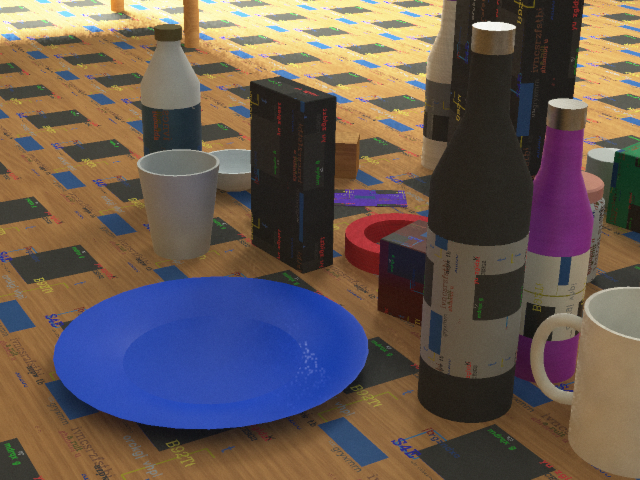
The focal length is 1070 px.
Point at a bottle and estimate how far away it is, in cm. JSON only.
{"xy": [476, 247], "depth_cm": 77.3}
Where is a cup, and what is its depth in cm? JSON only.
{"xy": [179, 200], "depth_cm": 106.9}
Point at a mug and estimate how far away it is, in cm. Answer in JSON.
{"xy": [601, 379], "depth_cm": 75.5}
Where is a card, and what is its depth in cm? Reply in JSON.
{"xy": [370, 198], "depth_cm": 127.3}
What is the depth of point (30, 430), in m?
0.812
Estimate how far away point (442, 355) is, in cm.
81.7
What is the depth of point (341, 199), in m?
1.269
